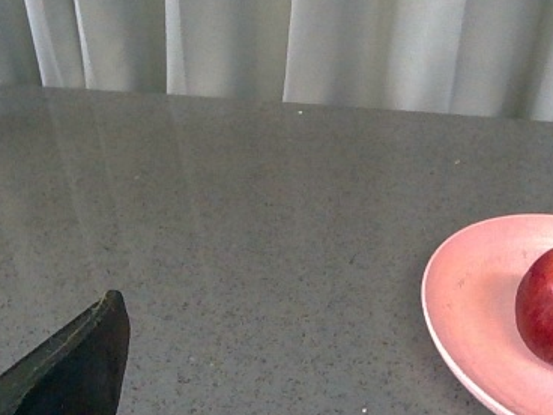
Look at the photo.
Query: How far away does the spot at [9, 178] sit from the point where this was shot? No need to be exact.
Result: 62 cm
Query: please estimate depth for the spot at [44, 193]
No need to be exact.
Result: 59 cm
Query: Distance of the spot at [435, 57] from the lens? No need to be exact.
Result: 68 cm
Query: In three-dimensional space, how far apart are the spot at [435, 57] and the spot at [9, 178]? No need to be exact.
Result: 48 cm
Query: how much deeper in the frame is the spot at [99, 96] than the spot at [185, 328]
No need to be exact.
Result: 36 cm
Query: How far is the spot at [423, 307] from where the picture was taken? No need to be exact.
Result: 40 cm
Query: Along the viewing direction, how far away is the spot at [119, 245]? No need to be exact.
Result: 52 cm
